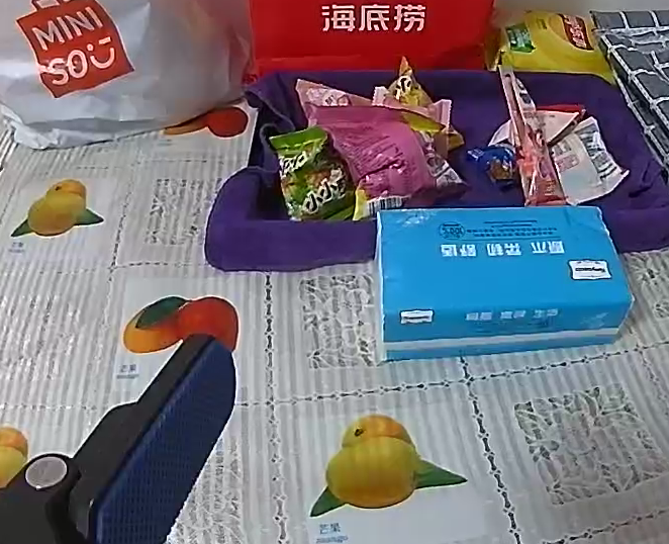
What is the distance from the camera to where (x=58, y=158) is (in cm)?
55.2

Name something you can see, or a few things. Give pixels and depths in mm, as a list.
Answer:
- blue tissue pack [498, 282]: 360 mm
- purple cloth [261, 237]: 435 mm

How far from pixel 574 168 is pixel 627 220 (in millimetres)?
78

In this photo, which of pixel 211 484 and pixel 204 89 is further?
pixel 204 89

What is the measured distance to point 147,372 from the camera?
1.302ft

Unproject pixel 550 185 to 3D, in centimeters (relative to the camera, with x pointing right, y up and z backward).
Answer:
(16.9, 6.6, -46.3)

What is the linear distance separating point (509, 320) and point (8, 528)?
0.325m

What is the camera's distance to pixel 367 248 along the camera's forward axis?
1.444ft

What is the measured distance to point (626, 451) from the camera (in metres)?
0.333

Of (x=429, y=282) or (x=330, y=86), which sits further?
(x=330, y=86)

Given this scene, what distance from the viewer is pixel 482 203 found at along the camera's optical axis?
0.482 m

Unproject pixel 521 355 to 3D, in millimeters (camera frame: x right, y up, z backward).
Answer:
(120, -57, -391)

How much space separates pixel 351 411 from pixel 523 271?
135 millimetres

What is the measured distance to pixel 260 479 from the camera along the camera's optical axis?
13.60 inches

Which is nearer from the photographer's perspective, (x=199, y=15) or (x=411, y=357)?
(x=411, y=357)

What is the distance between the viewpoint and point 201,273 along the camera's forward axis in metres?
0.453

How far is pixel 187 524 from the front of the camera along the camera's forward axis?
32.7 centimetres

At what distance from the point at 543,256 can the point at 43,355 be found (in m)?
0.346
